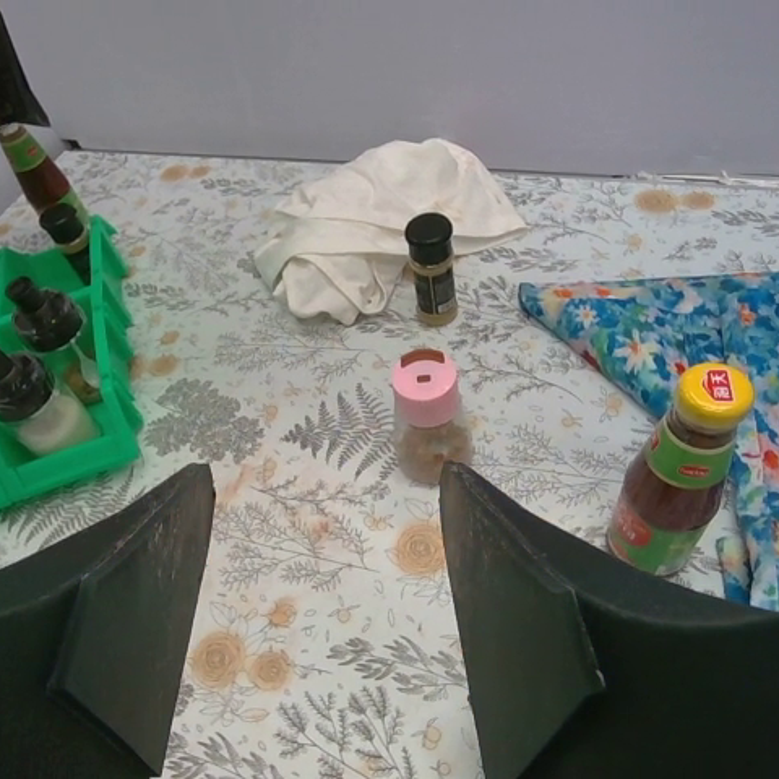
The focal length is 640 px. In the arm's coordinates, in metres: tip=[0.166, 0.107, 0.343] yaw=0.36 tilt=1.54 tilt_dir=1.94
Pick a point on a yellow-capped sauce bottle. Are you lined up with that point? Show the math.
Yellow-capped sauce bottle: pixel (671, 499)
Going straight down, the gripper lands at: (438, 740)
Gap right in the image ≈ 0.148 m
Gap up in the image ≈ 0.097 m
Image right, in the arm's axes = (cos(yaw), sin(yaw)) = (cos(0.36), sin(0.36)) = (0.936, 0.352)
Image up, in the arm's axes = (-sin(yaw), cos(yaw)) = (-0.352, 0.936)
Move = gap right · image right + gap up · image up = 0.148 · (0.936, 0.352) + 0.097 · (-0.352, 0.936) = (0.104, 0.143) m
Goal = tip + move = (0.166, 0.107) + (0.104, 0.143) = (0.270, 0.250) m
Length of the move = √(0.104² + 0.143²) = 0.177 m
Lined up (within 0.02 m)? 0.177 ≥ 0.02, so no
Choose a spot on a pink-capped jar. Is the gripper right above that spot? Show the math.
Pink-capped jar: pixel (432, 434)
Going straight down, the gripper lands at: (438, 740)
Gap right in the image ≈ 0.020 m
Gap up in the image ≈ 0.189 m
Image right, in the arm's axes = (cos(yaw), sin(yaw)) = (cos(0.36), sin(0.36)) = (0.936, 0.352)
Image up, in the arm's axes = (-sin(yaw), cos(yaw)) = (-0.352, 0.936)
Move = gap right · image right + gap up · image up = 0.020 · (0.936, 0.352) + 0.189 · (-0.352, 0.936) = (-0.048, 0.184) m
Goal = tip + move = (0.166, 0.107) + (-0.048, 0.184) = (0.118, 0.291) m
Length of the move = √((-0.048)² + 0.184²) = 0.190 m
Lined up (within 0.02 m)? 0.190 ≥ 0.02, so no
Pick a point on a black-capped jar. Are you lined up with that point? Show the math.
Black-capped jar: pixel (429, 234)
Going straight down, the gripper lands at: (438, 740)
Gap right in the image ≈ 0.037 m
Gap up in the image ≈ 0.364 m
Image right, in the arm's axes = (cos(yaw), sin(yaw)) = (cos(0.36), sin(0.36)) = (0.936, 0.352)
Image up, in the arm's axes = (-sin(yaw), cos(yaw)) = (-0.352, 0.936)
Move = gap right · image right + gap up · image up = 0.037 · (0.936, 0.352) + 0.364 · (-0.352, 0.936) = (-0.093, 0.354) m
Goal = tip + move = (0.166, 0.107) + (-0.093, 0.354) = (0.073, 0.461) m
Length of the move = √((-0.093)² + 0.354²) = 0.366 m
Lined up (within 0.02 m)? 0.366 ≥ 0.02, so no
